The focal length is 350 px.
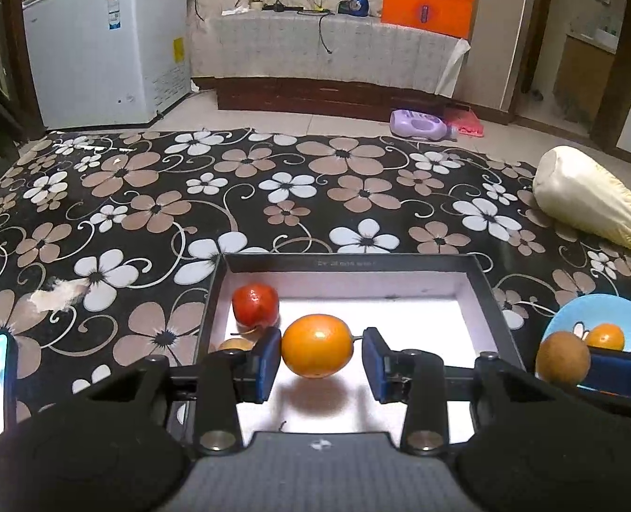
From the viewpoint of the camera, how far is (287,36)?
4.551 ft

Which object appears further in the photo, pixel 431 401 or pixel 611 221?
pixel 611 221

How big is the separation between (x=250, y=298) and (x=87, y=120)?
1.937 metres

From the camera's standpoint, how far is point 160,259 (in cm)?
27.3

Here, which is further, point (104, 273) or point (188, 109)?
point (188, 109)

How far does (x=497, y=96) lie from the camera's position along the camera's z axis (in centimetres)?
179.3

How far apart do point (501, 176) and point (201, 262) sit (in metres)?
0.382

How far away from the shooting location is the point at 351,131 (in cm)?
154.8

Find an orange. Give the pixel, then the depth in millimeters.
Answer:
[317,345], 148 millimeters

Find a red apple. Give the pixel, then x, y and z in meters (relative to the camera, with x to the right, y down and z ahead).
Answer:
(255, 306), at (-0.036, 0.030, 0.210)

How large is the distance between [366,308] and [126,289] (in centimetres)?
18.5

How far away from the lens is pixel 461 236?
31.2cm

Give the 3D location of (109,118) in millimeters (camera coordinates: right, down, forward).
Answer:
(-1083, -719, 1508)

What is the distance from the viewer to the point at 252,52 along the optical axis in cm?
146.3

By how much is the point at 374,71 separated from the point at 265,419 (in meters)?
1.631

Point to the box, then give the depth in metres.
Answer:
(492,307), 0.202 metres

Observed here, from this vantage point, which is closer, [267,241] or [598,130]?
[267,241]

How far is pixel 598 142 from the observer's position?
6.443ft

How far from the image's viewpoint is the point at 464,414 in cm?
18.1

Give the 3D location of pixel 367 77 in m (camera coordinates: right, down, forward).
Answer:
(0.244, -0.844, 1.495)
